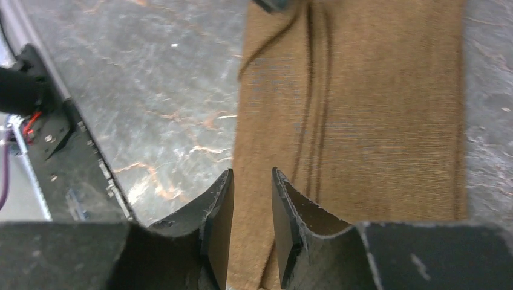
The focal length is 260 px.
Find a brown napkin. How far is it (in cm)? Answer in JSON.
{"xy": [351, 105], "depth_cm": 20.6}
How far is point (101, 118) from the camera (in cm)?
33.2
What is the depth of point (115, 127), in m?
0.319
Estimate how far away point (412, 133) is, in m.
0.186
